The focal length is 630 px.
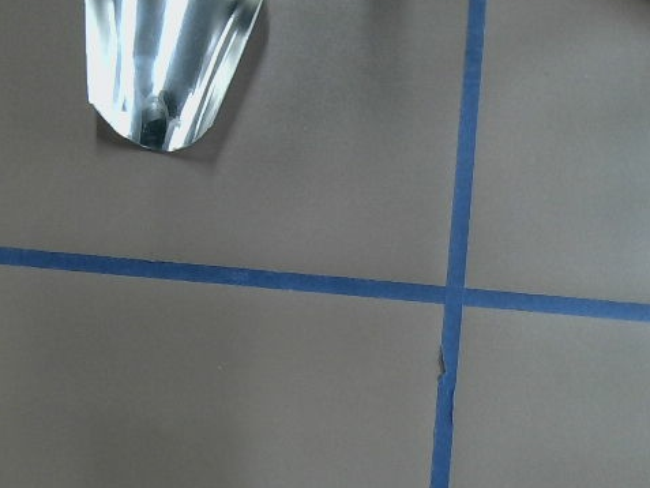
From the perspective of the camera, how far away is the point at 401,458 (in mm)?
345

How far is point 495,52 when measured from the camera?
0.371m

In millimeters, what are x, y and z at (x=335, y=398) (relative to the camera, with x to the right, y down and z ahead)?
(6, 86, 346)

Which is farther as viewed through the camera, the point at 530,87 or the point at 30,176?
the point at 530,87

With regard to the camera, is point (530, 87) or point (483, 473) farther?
point (530, 87)

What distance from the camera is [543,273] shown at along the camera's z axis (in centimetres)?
36.0

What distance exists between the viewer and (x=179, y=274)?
0.348 metres

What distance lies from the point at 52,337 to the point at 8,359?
0.088ft

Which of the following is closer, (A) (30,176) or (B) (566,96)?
(A) (30,176)

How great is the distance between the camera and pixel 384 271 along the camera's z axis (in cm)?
35.5

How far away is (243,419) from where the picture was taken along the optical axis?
34.2 cm

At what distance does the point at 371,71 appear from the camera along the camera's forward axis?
0.366 meters

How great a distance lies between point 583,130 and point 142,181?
0.824 ft

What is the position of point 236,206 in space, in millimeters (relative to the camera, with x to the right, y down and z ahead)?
(-50, -21, 353)

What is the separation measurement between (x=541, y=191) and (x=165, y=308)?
8.70 inches

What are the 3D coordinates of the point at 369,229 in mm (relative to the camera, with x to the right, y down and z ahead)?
(25, -8, 357)

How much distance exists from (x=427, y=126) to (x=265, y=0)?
0.118 m

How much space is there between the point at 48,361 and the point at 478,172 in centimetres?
26.3

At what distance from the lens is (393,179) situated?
0.360 metres

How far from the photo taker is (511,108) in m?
0.369

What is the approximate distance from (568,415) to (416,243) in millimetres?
126
